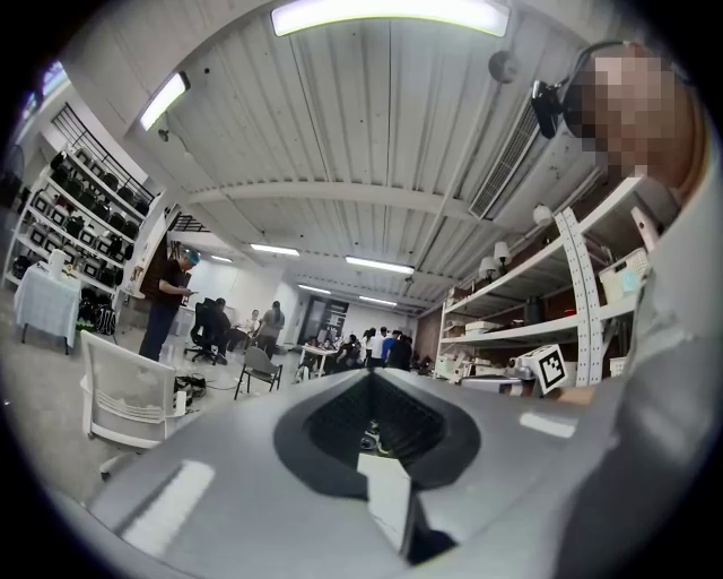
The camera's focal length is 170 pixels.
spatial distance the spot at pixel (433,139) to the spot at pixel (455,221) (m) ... 1.17
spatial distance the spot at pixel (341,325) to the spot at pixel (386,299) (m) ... 1.50
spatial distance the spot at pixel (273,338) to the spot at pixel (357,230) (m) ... 2.77
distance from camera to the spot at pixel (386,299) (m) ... 4.84
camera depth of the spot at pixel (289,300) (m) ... 4.95
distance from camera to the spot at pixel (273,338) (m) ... 3.25
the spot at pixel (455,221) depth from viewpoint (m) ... 2.07
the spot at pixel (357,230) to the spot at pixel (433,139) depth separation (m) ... 1.61
